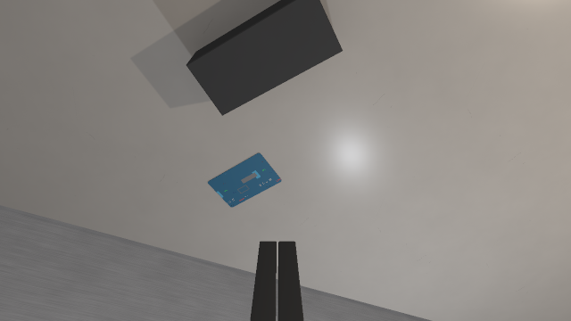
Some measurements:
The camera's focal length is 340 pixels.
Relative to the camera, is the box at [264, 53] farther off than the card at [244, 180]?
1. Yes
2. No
2
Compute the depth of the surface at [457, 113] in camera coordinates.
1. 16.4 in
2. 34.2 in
1
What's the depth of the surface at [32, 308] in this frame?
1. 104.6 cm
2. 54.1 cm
2
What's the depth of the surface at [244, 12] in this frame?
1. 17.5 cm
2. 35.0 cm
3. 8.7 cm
2
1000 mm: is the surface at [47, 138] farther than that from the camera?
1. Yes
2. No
2
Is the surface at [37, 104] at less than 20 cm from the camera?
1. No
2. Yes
1
